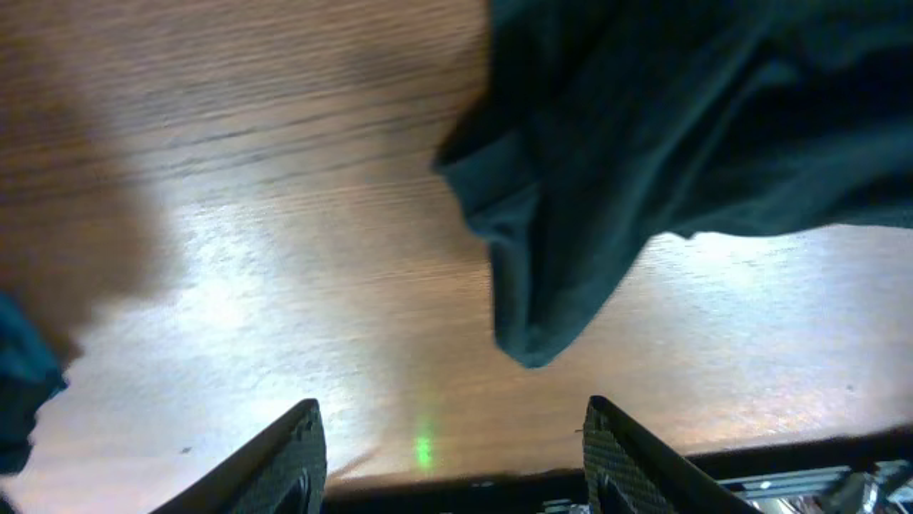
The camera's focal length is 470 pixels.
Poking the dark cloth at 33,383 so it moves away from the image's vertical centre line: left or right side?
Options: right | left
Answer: right
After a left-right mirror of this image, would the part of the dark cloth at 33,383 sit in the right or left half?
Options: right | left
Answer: right
